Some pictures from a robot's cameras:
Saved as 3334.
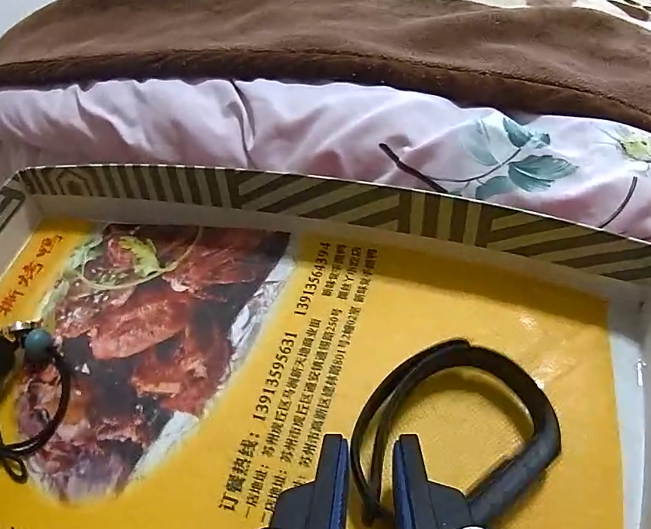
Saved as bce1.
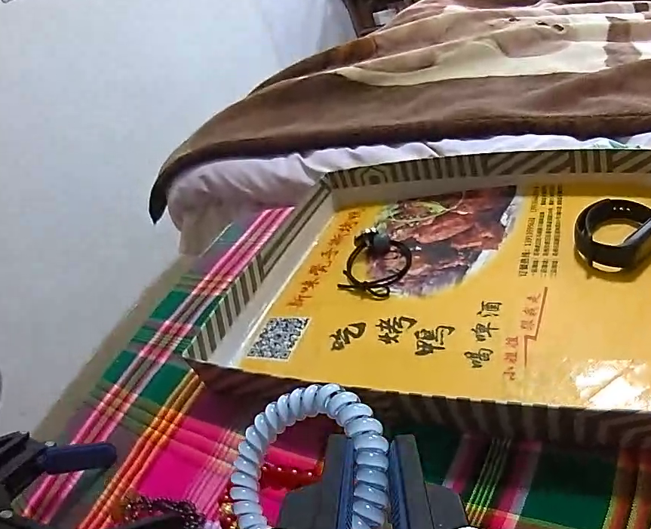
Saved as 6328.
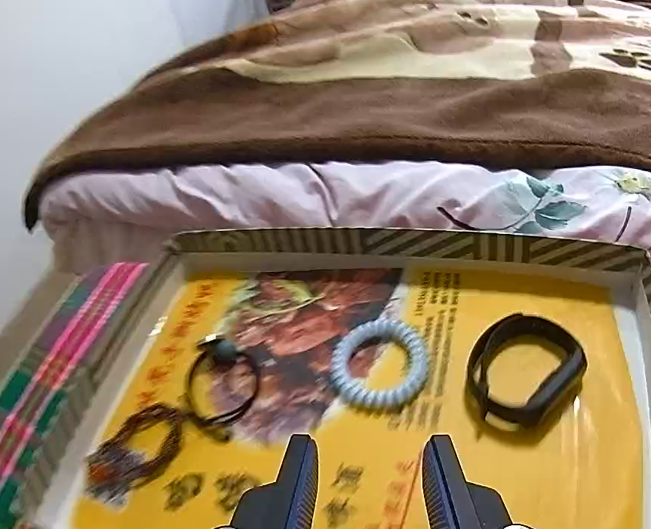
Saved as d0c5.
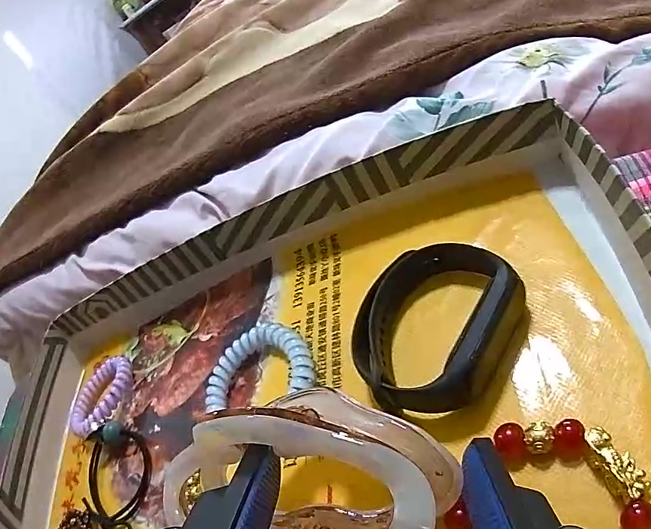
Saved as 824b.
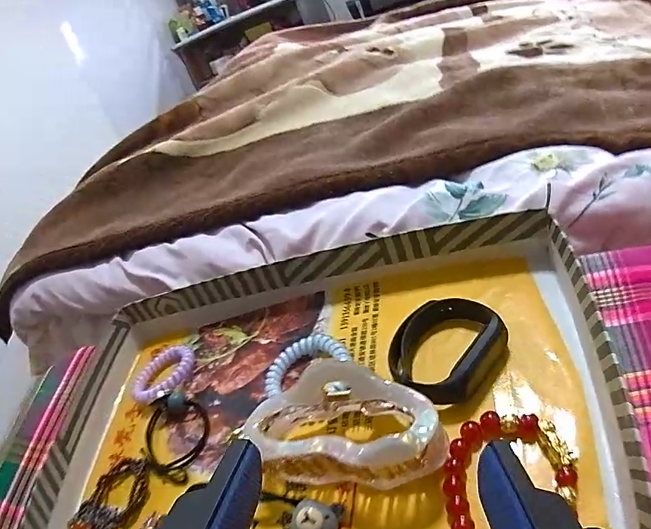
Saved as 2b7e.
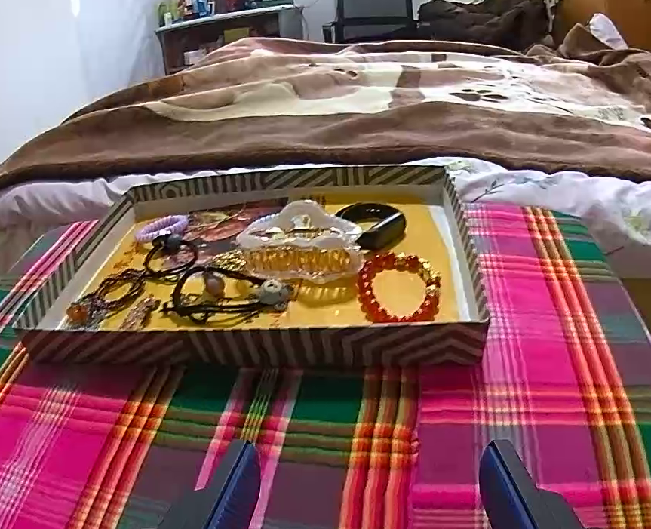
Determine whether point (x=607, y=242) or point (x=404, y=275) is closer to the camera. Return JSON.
{"estimate": "point (x=404, y=275)"}
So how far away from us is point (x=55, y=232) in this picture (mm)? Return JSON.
{"estimate_mm": 490}
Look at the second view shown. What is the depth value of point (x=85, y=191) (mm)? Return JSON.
{"estimate_mm": 1312}
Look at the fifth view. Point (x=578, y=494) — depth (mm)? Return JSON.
{"estimate_mm": 152}
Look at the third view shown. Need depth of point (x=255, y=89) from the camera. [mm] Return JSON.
{"estimate_mm": 734}
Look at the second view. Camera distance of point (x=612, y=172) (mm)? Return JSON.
{"estimate_mm": 301}
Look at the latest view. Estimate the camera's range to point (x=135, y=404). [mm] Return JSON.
{"estimate_mm": 261}
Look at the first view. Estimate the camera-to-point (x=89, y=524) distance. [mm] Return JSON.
{"estimate_mm": 127}
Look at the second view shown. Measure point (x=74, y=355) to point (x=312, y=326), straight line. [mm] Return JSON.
{"estimate_mm": 1262}
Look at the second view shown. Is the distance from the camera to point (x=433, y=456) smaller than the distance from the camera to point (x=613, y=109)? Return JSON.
{"estimate": true}
